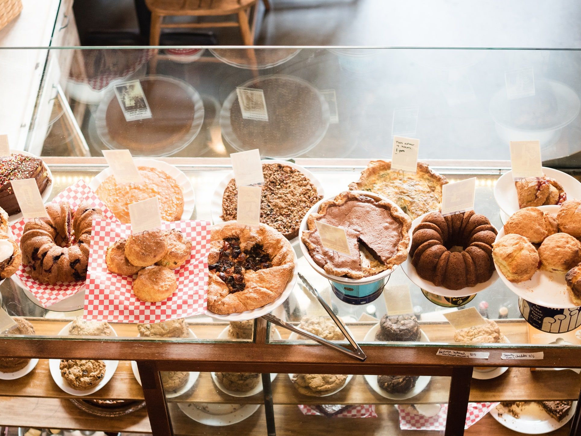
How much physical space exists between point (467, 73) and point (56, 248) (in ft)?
6.79

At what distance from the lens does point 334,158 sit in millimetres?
3049

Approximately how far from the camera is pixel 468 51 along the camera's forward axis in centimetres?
290

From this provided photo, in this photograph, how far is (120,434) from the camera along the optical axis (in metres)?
3.44

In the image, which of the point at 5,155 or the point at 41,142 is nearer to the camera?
the point at 5,155

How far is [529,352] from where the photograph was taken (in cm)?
230

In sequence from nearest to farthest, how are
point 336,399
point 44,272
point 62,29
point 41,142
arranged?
1. point 44,272
2. point 336,399
3. point 41,142
4. point 62,29

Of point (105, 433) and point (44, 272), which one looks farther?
point (105, 433)

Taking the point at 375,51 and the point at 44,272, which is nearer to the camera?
the point at 44,272

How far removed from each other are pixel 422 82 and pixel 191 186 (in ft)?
4.27

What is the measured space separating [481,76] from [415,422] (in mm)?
1689

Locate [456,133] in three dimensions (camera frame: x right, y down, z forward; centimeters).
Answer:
(86, -43, 314)

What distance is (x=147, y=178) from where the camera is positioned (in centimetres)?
275

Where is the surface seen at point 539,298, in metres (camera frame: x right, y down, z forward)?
(0.88, 0.28, 2.15)

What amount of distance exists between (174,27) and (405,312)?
14.3ft

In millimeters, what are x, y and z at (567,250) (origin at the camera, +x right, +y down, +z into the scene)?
(990, 116, 2175)

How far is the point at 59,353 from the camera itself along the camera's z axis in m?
2.35

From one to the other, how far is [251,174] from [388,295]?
785mm

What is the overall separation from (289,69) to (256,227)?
103cm

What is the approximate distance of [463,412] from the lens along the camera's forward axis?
100 inches

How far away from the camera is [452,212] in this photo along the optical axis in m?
2.38

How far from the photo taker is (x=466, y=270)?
2.26 m

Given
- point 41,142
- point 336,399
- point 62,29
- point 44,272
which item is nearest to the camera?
point 44,272
